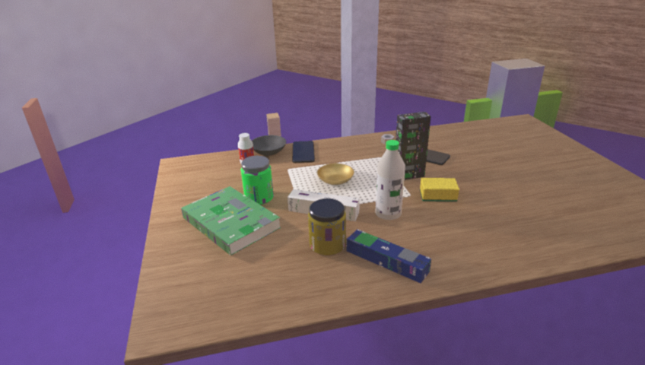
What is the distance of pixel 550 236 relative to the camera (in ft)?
3.350

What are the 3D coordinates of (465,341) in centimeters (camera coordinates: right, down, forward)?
(59.1, 65.7, 181.4)

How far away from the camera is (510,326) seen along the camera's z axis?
1876mm

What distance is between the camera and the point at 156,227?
3.585 ft

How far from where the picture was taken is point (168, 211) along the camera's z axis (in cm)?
115.6

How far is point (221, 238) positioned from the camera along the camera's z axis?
0.996 m

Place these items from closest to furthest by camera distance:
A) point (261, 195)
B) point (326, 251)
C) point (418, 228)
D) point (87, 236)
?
1. point (326, 251)
2. point (418, 228)
3. point (261, 195)
4. point (87, 236)

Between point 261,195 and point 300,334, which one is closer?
point 300,334

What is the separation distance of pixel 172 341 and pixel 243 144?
0.681m

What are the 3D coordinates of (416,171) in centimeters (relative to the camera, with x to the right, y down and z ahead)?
(26.8, -3.1, 125.7)

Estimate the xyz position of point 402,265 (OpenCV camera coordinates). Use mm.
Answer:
(165, 172, 907)

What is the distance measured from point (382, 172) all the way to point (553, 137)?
2.591 feet

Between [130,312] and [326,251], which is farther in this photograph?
[130,312]

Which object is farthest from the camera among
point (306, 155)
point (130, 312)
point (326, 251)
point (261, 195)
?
point (130, 312)

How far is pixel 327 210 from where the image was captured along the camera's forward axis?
95.1 cm

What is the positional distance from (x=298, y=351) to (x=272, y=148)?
87.2 centimetres

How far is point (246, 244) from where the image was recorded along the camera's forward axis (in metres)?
1.018

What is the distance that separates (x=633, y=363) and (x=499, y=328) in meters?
0.489

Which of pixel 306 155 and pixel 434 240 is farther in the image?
pixel 306 155

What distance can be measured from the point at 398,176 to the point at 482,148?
524 mm

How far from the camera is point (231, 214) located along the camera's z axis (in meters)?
1.077

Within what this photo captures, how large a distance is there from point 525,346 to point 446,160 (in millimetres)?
963

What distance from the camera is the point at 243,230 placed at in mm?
1022
